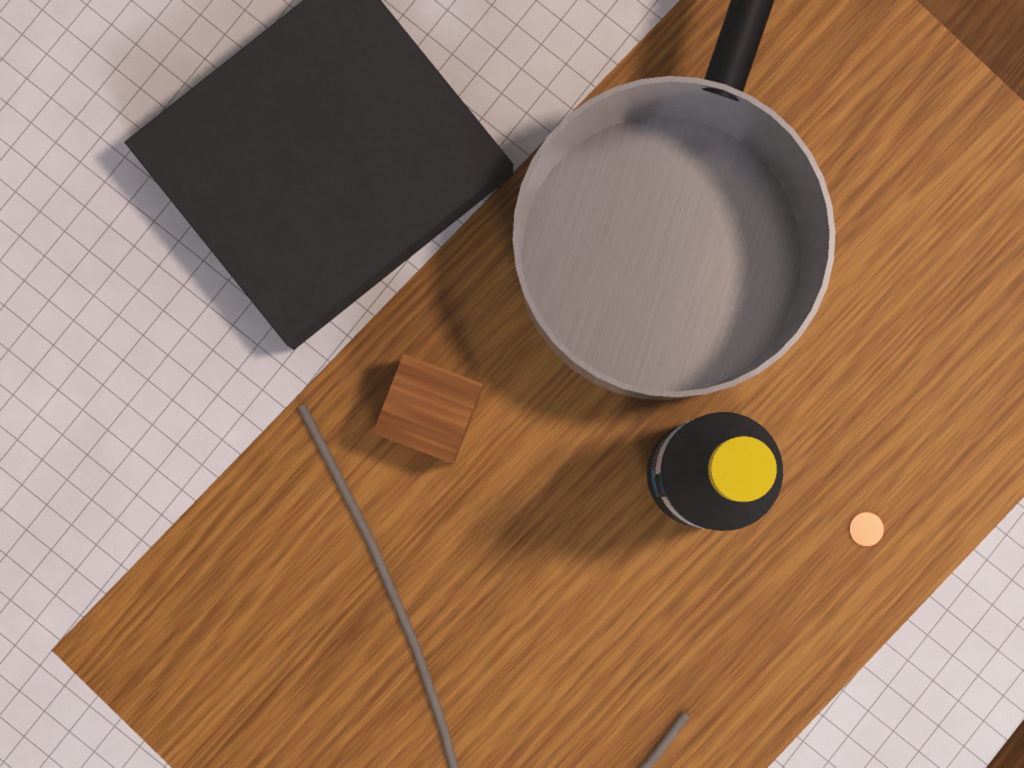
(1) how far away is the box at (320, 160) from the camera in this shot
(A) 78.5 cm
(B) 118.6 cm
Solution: B
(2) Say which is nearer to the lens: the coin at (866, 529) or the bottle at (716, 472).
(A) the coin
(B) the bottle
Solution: B
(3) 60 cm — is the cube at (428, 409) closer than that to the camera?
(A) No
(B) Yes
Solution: A
